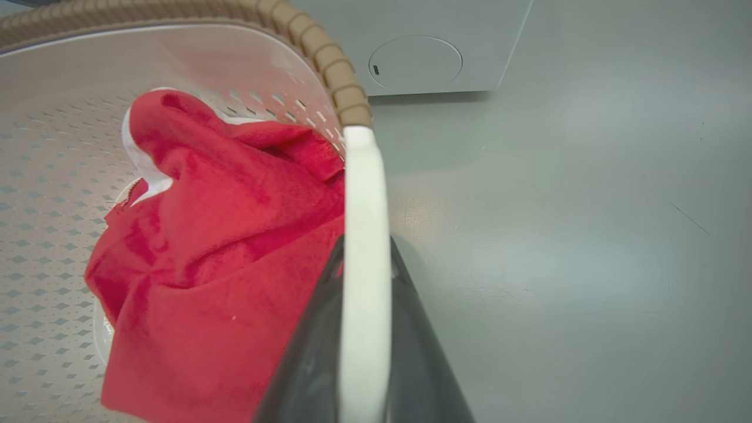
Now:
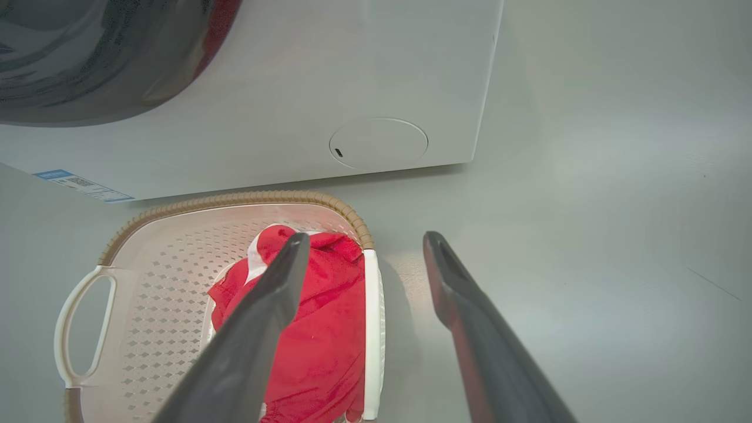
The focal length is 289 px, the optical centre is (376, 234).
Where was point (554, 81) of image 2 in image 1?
out of view
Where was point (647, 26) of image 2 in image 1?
out of view
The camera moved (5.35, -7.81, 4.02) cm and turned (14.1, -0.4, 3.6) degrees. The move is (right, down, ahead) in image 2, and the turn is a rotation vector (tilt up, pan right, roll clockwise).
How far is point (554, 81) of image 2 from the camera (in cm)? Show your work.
Same point in image 1: out of view, so can't triangulate
Estimated depth ≈ 40.7 cm
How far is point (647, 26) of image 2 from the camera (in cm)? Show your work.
Same point in image 1: out of view, so can't triangulate
Estimated depth ≈ 40.0 cm
